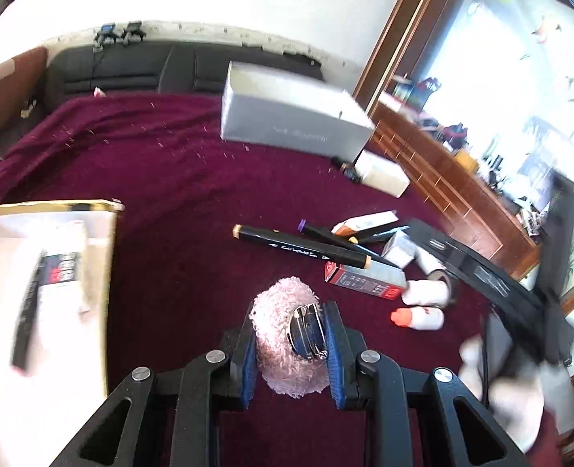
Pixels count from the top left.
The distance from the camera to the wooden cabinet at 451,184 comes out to 0.861 m.
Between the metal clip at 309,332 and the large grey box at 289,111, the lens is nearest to the metal clip.
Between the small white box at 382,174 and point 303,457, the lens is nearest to point 303,457.
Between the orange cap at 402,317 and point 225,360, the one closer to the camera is point 225,360.
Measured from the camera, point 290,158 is 0.440 m away.
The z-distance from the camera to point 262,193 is 0.338 m.
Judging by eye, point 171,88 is 1.040 m from the camera.
